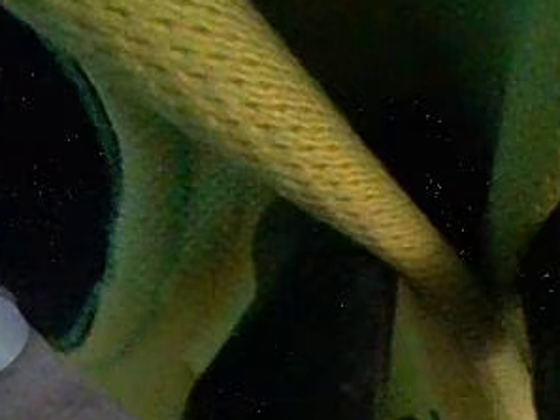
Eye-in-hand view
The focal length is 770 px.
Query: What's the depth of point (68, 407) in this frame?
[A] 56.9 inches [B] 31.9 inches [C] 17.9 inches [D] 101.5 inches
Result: B
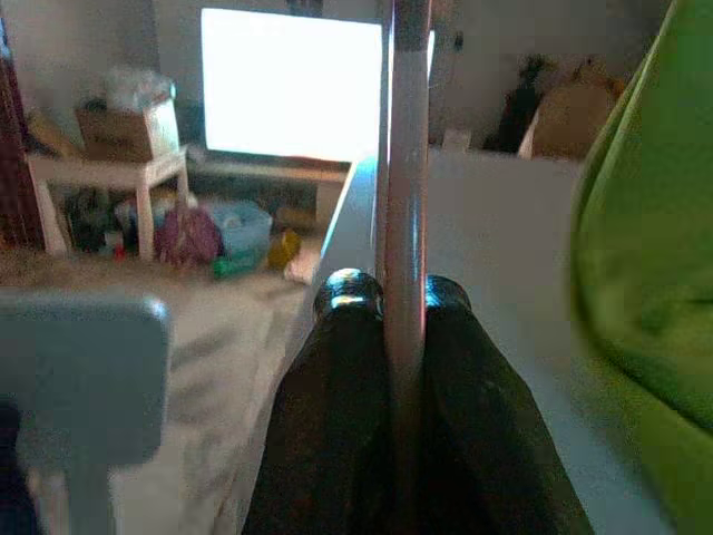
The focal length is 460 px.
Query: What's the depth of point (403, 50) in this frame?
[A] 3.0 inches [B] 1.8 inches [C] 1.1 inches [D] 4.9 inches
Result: A
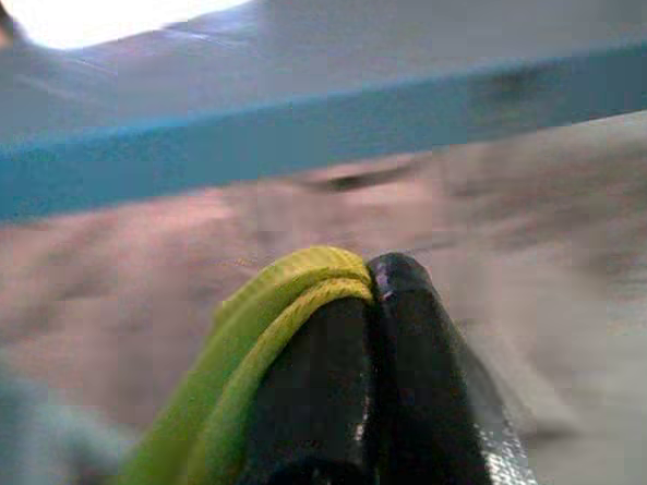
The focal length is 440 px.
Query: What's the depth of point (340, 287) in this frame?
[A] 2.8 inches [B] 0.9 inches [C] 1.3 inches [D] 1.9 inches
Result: A
